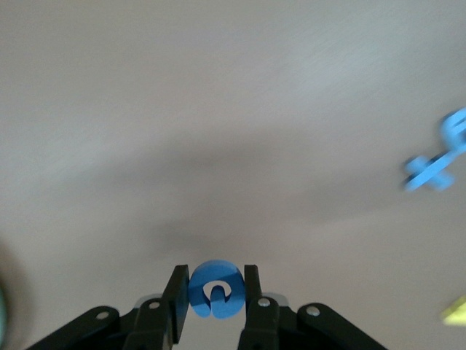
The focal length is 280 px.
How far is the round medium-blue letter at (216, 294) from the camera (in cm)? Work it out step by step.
Actual size ≈ 3.1 cm
Opposite edges: (216, 259), (216, 318)
Size in the image = 318 − 259 = 59 px
Distance = focal length × actual size ÷ size in the image = 280 × 3.1 ÷ 59 = 14.7 cm
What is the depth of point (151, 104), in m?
0.245
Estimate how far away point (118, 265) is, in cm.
28.3
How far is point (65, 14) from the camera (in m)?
0.236
